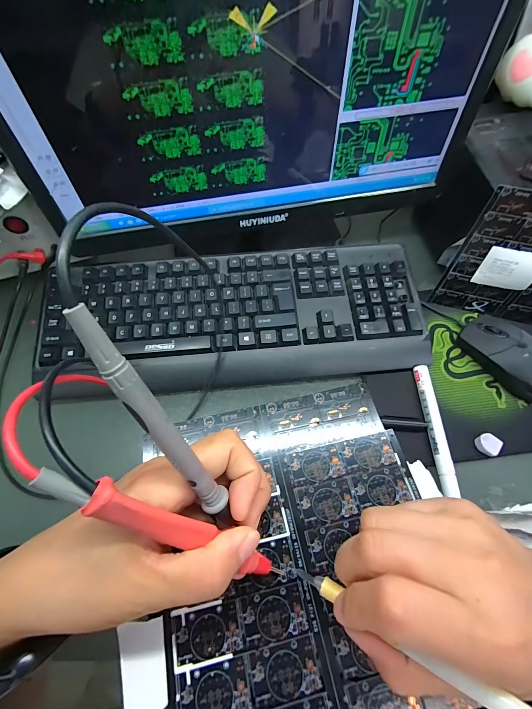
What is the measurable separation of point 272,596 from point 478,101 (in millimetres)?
452

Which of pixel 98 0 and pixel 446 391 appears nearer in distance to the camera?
pixel 98 0

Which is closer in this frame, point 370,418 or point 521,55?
point 370,418

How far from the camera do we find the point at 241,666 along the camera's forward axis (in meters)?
0.16

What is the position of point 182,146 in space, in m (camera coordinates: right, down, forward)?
(-0.077, -0.191, 0.288)

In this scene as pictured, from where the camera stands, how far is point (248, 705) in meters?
0.16

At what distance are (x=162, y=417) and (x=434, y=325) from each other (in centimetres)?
36.7

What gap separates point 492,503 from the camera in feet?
1.00

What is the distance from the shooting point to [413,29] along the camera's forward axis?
0.834 ft

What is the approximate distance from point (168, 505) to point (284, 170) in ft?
2.16

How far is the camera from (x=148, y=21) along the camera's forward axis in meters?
0.22

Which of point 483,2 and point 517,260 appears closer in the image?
point 483,2

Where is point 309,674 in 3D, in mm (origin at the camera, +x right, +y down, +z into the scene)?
(23, 168, 162)

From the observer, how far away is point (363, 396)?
0.24 m

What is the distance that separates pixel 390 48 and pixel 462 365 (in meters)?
0.31

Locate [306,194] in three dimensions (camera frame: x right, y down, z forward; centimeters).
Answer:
(4.5, -17.6, 34.7)

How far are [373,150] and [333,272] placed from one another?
0.12 metres

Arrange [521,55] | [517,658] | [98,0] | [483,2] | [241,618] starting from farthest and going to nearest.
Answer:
[521,55], [483,2], [98,0], [241,618], [517,658]

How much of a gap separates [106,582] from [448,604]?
0.462 ft

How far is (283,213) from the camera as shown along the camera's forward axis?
0.36 metres

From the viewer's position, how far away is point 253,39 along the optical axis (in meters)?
0.24

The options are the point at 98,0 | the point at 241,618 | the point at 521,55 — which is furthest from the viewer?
the point at 521,55

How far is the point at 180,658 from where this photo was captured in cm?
16.4
